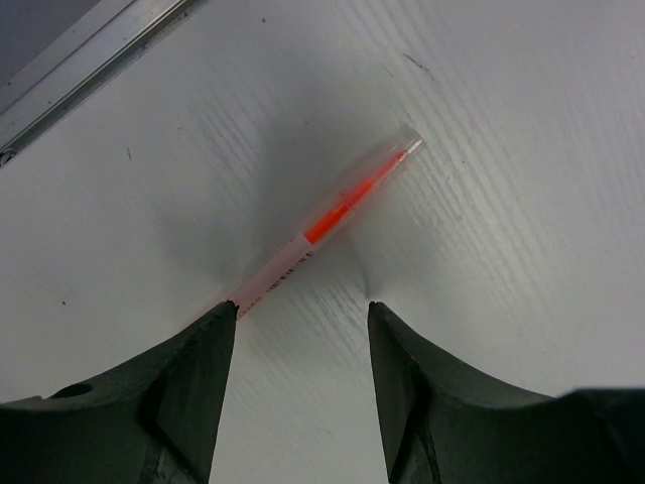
Operator: Is the orange pen left or right of the robot hand?
Robot: Right!
Operator: if the hand moves 0.067 meters straight ahead, does it still fall short of the orange pen
(yes/no)
Robot: no
